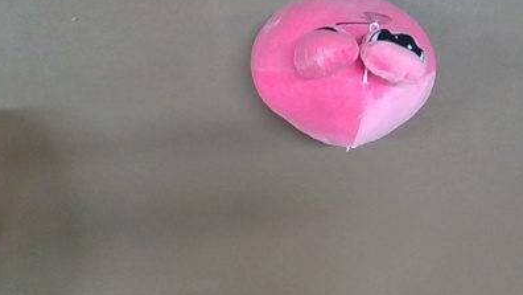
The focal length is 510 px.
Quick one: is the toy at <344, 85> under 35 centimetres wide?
Yes
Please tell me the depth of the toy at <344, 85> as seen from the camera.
About 45.0 centimetres
